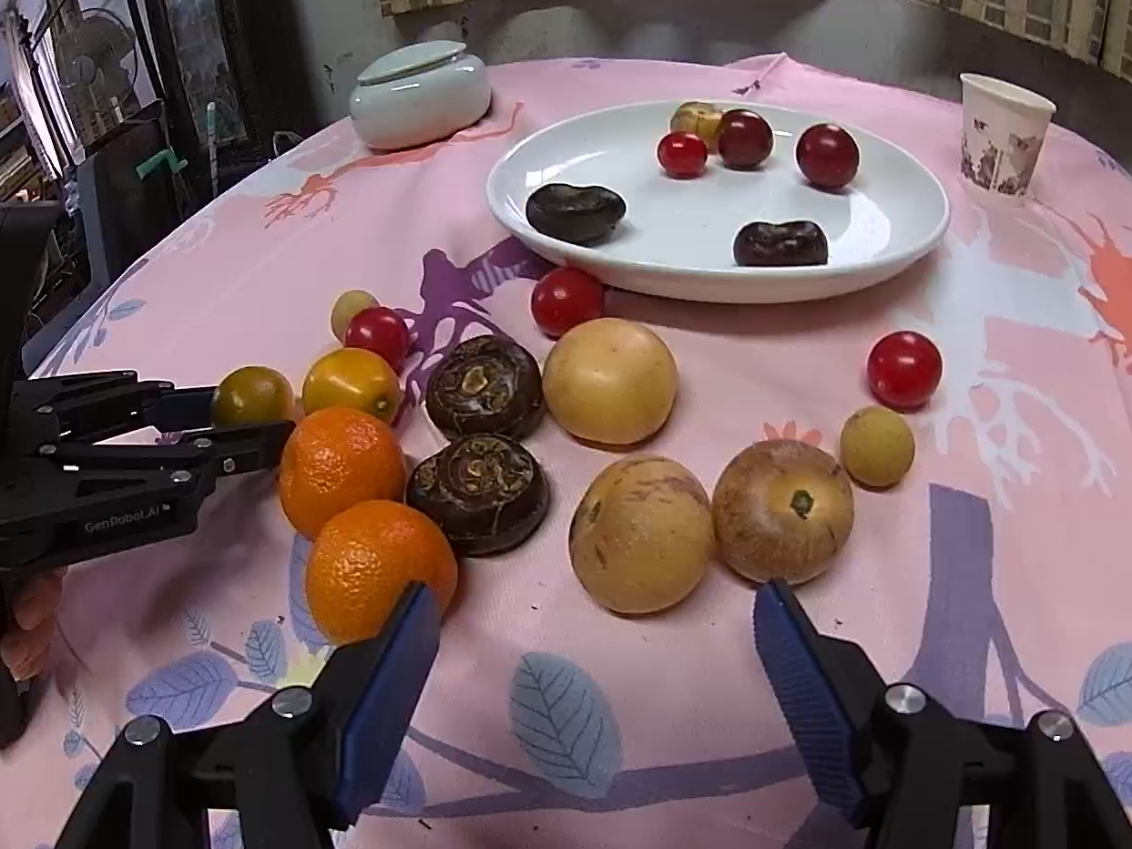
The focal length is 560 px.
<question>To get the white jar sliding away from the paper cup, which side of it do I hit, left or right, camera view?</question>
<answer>right</answer>
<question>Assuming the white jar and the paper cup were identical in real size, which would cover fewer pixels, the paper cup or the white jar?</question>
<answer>the white jar</answer>
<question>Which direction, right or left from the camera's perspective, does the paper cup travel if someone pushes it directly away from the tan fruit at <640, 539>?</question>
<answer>right</answer>
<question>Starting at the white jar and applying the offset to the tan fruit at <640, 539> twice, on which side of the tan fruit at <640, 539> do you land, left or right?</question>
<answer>right</answer>
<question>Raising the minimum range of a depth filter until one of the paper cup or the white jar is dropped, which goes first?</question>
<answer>the paper cup</answer>
